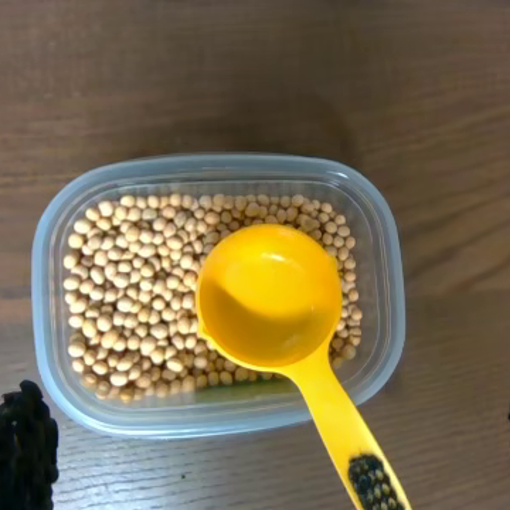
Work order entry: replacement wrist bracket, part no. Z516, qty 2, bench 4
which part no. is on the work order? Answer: The part number is Z516.
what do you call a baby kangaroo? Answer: A joey
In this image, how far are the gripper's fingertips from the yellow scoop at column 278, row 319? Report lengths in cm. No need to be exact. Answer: 12cm
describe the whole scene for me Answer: A clear plastic container of round, pale tan beans sits on a dark wood-grain surface. A yellow plastic scoop rests over it, with its handle pointing to the lower right. Part of a black textured gripper shows at the lower left edge.
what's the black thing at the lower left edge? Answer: A textured gripper finger
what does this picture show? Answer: A yellow scoop lying over a clear plastic container of dried beans on a wooden surface, seen from above.
